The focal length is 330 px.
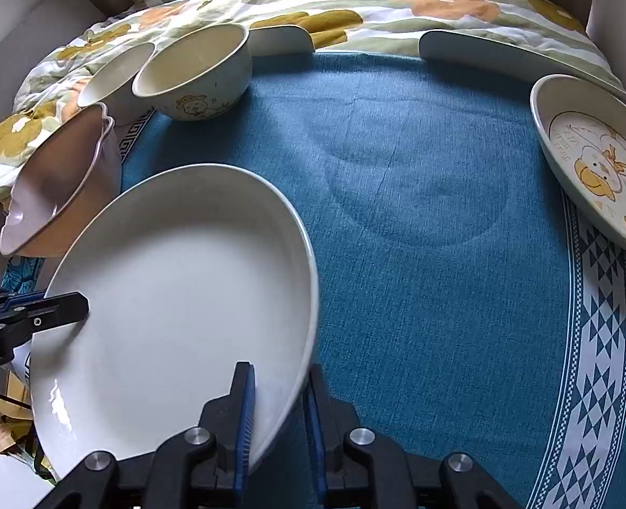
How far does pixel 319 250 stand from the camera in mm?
190

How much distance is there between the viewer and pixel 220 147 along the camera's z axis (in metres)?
0.246

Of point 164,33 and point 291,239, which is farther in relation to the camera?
point 164,33

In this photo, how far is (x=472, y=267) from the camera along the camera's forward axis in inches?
6.66

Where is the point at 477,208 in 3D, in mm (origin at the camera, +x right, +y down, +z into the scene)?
(102, -31, 183)

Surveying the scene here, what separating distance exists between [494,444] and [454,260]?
0.337 ft

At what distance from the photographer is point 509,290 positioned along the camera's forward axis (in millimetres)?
160

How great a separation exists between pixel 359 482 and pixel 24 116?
47.43 inches

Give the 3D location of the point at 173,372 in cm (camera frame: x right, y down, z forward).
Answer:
(-6.4, 5.3, 13.2)

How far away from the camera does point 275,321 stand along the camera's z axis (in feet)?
0.414

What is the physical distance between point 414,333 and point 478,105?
187 millimetres

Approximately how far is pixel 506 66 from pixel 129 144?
1.201 feet

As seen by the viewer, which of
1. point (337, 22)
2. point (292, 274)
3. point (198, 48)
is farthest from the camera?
point (337, 22)

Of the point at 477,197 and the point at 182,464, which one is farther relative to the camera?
the point at 477,197

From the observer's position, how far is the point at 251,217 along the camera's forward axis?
14.6cm

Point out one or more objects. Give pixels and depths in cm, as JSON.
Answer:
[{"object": "blue cloth", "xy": [433, 194], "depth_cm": 19.3}]

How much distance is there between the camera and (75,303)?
0.151m

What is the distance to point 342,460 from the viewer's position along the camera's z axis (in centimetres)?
6.9
